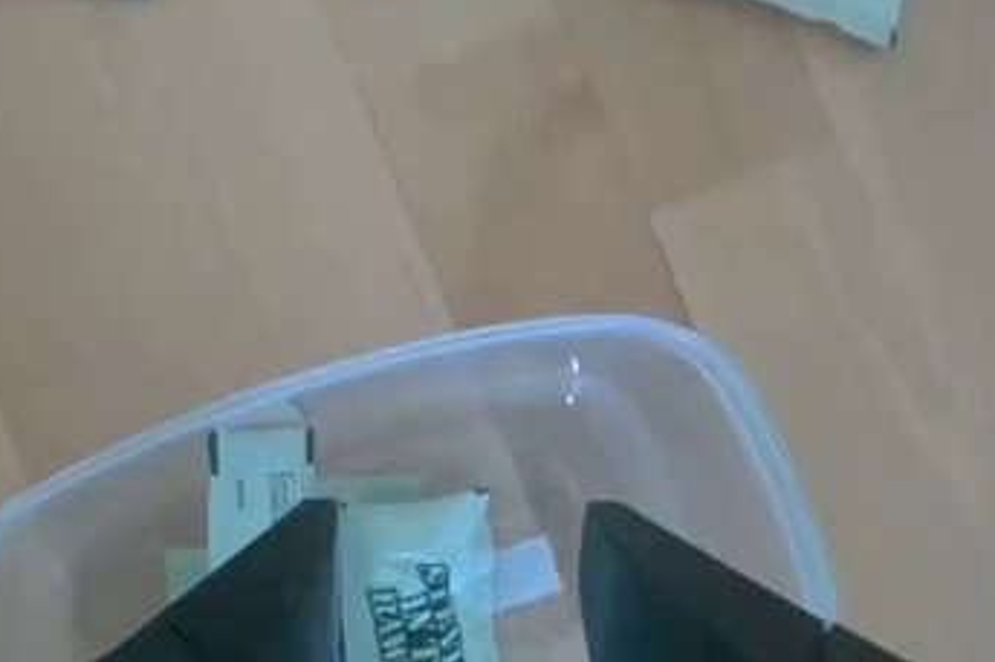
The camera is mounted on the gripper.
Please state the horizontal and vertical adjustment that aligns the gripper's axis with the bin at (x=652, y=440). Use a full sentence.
The gripper should go 4.8 centimeters to the right and 2.2 centimeters down.
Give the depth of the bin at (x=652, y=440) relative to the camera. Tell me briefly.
19.9 centimeters, roughly.
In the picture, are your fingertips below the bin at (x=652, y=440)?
Yes.
